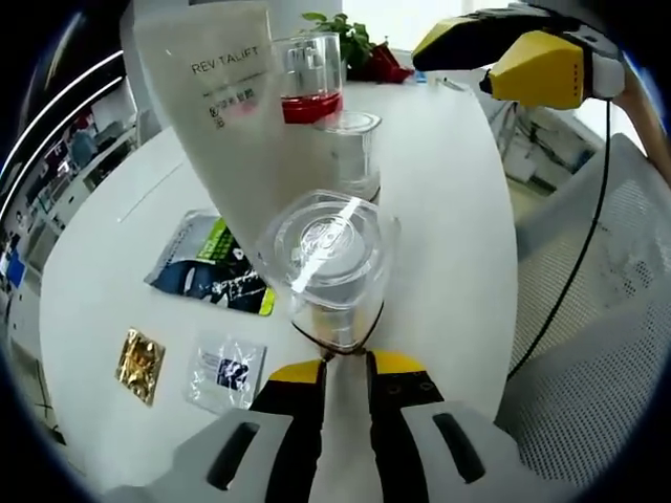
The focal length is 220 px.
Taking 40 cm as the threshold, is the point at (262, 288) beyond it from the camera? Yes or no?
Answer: No
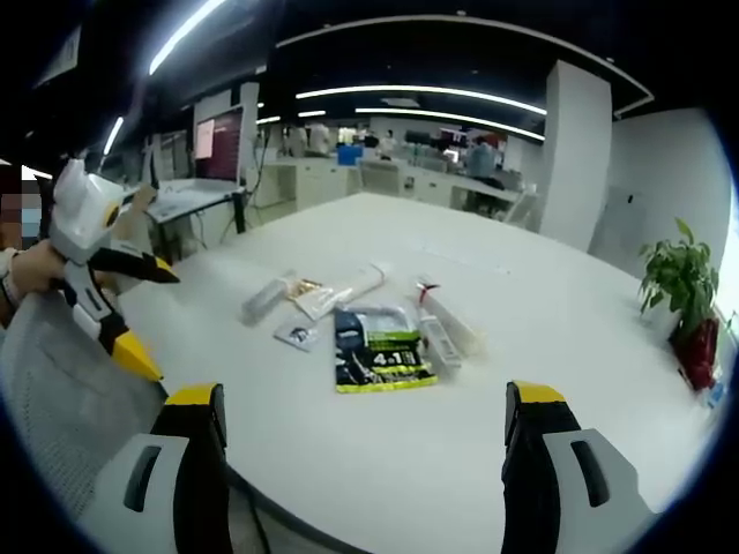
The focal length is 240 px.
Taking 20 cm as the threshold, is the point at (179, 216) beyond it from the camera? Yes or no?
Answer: Yes
